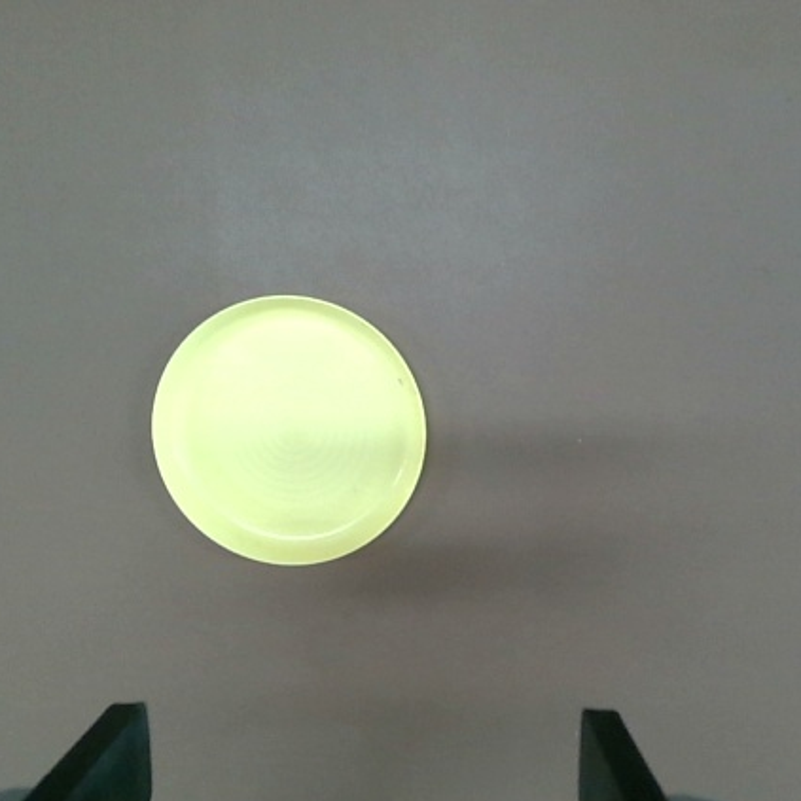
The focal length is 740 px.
| tool-frame planar gripper move to the yellow plate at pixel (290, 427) | Left: 3.0in, up: 1.6in. |
| depth at the yellow plate | 20.1in. |
